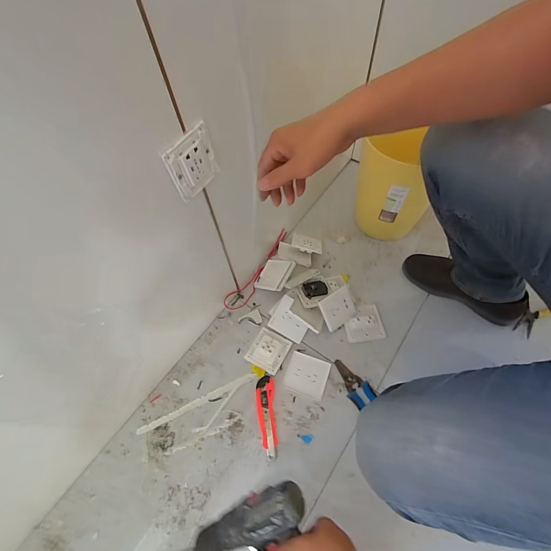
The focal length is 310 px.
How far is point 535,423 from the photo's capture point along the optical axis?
32.6 centimetres

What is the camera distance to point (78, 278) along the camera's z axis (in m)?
0.411

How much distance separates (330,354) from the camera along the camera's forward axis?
0.712m

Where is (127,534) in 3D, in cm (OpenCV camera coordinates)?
(-26.9, 47.2, 56.7)

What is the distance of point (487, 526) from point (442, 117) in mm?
429

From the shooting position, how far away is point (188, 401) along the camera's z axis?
2.227 feet

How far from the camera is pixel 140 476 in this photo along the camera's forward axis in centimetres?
61.3

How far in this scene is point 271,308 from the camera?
2.484 ft

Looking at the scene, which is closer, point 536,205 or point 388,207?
point 536,205

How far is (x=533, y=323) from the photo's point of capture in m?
0.710

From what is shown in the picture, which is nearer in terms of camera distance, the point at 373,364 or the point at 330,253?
the point at 373,364

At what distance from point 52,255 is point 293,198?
0.321m

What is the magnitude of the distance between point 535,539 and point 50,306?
22.85 inches

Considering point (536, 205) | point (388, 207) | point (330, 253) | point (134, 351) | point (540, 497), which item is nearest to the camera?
point (540, 497)

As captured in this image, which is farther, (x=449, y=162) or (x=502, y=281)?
(x=502, y=281)

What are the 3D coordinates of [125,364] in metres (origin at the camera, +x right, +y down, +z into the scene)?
(-0.270, 0.161, 0.562)

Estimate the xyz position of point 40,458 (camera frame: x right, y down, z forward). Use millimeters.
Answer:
(-452, 352, 600)

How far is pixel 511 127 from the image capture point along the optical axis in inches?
13.95

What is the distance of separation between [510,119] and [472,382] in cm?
31.2

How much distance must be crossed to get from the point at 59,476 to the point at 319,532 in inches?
20.96

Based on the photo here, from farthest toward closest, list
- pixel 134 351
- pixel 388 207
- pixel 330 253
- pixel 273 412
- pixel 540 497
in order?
1. pixel 330 253
2. pixel 388 207
3. pixel 273 412
4. pixel 134 351
5. pixel 540 497

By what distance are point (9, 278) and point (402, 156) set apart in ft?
2.116

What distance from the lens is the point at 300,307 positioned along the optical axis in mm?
716
